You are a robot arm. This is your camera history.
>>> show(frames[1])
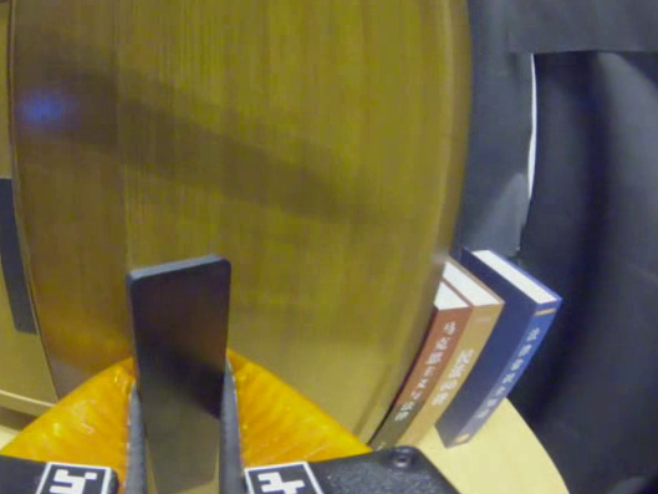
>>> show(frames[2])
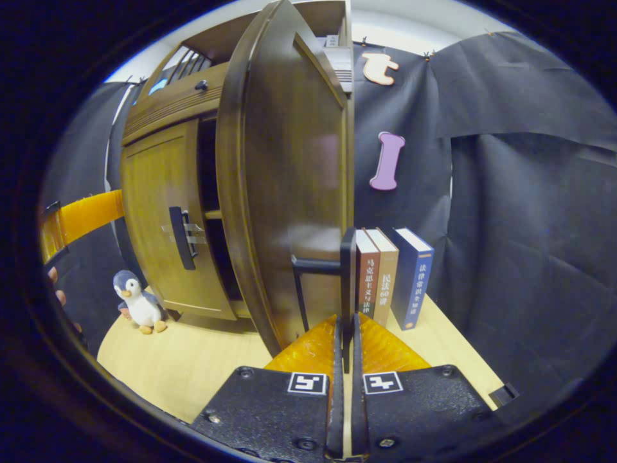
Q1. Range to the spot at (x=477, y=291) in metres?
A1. Depth: 0.603 metres.

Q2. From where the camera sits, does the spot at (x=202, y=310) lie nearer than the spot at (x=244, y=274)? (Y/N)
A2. N

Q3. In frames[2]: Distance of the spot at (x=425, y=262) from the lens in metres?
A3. 0.378 metres or so.

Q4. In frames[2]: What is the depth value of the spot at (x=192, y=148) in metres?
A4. Depth: 0.318 metres.

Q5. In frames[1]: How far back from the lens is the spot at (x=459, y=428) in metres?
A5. That's 0.488 metres.

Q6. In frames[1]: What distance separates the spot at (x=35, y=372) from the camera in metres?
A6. I'd estimate 0.304 metres.

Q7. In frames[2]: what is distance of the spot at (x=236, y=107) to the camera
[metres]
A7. About 0.079 metres from the camera.

